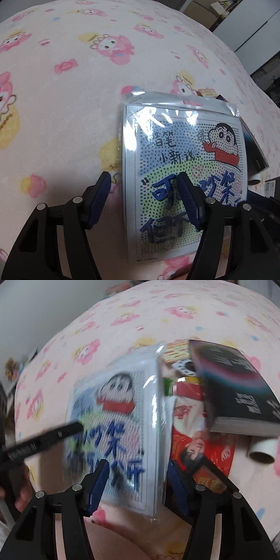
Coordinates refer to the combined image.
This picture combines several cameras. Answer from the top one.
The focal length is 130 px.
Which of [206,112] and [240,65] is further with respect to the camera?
[240,65]

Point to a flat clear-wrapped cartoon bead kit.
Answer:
[187,159]

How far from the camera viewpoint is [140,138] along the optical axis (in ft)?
0.383

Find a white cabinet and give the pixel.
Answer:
[257,28]

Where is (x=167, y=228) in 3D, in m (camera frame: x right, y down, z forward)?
(0.024, 0.080, 0.099)

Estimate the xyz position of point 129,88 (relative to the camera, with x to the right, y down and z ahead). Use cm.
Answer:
(-1.3, -6.5, 15.7)

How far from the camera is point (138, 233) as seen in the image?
9.3cm

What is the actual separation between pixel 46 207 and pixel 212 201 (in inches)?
4.26

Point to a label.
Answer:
(270,188)

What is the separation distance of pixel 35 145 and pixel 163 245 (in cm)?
15.0

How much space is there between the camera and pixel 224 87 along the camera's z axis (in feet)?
1.002

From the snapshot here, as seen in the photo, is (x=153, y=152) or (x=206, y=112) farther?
(x=206, y=112)

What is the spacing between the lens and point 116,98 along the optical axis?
145 mm

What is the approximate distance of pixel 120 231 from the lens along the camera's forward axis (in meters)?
0.102

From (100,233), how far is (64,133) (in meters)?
0.098

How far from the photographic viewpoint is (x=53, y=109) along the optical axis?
0.111m

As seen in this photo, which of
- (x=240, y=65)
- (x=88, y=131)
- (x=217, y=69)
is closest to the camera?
(x=88, y=131)

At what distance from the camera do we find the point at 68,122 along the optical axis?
11.4cm

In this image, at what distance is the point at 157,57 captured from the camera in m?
0.209
